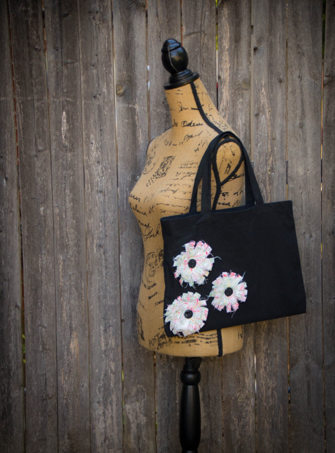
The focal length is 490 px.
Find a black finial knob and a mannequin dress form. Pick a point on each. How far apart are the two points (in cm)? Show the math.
Black finial knob: pixel (176, 65), depth ≈ 130.5 cm
Mannequin dress form: pixel (177, 195), depth ≈ 128.6 cm
Gap across the image ≈ 35.1 cm
Depth gap = 130.5 − 128.6 = 1.9 cm
Distance = √(gap across the image² + depth gap²) = √(35.1² + 1.9²) = 35.2 cm
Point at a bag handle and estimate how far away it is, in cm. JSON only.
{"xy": [206, 176], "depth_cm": 124.2}
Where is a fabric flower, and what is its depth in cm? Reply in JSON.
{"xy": [187, 314], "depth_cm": 126.4}
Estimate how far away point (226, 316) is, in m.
1.289
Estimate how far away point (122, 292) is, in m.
1.692
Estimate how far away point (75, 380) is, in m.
1.714
